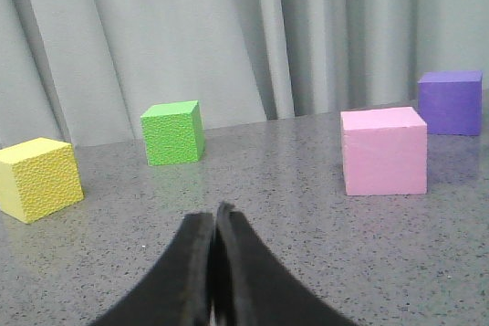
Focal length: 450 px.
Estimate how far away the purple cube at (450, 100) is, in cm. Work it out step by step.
True span: about 7.1 cm
Opposite edges: (450, 71), (450, 133)
Apparent span = 133 - 71 = 62 px
Distance = focal length * true span / apparent span = 450 * 7.1 / 62 = 51.5 cm
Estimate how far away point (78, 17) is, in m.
0.583
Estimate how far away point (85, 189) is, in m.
0.482
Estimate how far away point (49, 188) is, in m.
0.426
